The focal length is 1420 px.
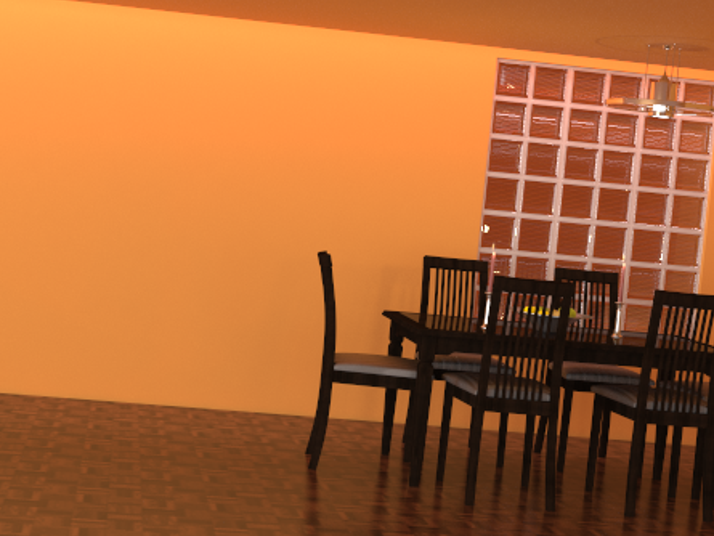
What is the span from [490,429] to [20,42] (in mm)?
2766

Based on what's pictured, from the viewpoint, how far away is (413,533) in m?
4.46

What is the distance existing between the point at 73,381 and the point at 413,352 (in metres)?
1.55

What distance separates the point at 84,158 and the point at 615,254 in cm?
249

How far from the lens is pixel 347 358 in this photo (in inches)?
211

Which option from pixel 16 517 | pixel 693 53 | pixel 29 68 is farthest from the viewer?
pixel 29 68

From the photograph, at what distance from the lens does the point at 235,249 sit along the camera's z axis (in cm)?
641

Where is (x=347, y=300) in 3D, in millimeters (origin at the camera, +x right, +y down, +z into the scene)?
(-46, 149, 6506)

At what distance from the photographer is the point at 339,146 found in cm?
645

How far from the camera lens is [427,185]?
653cm

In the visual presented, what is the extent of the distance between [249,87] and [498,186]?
1.24 metres

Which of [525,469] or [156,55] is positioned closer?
[525,469]

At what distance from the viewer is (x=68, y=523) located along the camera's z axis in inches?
162

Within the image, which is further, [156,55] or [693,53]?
[156,55]

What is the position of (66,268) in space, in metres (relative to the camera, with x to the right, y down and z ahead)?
(-1.29, 0.00, 6.29)

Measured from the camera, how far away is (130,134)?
20.7 feet

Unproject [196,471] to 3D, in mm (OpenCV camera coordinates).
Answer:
(-571, 720, 5054)

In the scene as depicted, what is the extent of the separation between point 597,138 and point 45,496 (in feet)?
10.9

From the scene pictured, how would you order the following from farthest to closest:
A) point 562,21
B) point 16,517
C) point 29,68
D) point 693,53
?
point 29,68, point 693,53, point 562,21, point 16,517

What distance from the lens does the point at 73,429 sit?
18.4 feet

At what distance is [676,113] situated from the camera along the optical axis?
5.67 metres

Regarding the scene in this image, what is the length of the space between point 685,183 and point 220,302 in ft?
7.39

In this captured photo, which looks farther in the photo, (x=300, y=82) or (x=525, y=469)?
(x=300, y=82)
